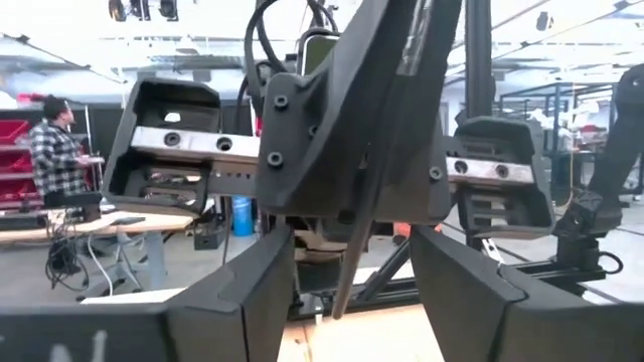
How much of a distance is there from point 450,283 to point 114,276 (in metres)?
2.733

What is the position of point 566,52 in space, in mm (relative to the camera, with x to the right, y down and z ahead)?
(3174, -1726, 4244)

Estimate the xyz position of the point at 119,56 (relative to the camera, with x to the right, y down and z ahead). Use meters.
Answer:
(-2.676, -1.657, 4.206)

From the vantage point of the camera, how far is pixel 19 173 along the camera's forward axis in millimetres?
3775

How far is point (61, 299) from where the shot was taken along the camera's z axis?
2.453 m

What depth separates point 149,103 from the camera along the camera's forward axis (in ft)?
0.454

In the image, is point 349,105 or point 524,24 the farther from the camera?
point 524,24

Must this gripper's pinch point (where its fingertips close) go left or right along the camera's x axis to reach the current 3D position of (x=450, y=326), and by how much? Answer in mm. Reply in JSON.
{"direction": "right", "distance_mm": 21}

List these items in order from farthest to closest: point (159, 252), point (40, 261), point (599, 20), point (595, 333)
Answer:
point (599, 20) → point (40, 261) → point (159, 252) → point (595, 333)

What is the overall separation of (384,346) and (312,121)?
44.8 cm

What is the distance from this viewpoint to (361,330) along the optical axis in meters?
0.516

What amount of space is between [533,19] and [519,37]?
237mm

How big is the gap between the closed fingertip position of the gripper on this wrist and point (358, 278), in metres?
0.644

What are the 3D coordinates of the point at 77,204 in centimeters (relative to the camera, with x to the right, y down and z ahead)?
(-131.1, 11.0, 171.6)

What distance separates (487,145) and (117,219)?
1.982 metres

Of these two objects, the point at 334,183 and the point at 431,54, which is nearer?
the point at 431,54

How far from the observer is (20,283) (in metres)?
2.764

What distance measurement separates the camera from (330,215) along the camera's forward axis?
0.355 feet

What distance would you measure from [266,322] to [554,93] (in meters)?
5.356

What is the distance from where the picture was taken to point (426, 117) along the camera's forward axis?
8.7 cm

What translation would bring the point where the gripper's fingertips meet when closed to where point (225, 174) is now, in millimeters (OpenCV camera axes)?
(-51, -23, 26)

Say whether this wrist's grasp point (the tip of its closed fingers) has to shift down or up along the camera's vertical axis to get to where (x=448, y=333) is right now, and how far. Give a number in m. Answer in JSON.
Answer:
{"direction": "down", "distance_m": 0.018}

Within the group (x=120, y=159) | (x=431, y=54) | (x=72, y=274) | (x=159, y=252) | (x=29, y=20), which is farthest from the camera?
(x=29, y=20)

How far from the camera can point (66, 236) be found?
1.561m

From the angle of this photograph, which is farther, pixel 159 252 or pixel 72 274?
pixel 159 252

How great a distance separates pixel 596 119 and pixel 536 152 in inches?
204.82

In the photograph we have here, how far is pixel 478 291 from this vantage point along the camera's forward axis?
0.066 meters
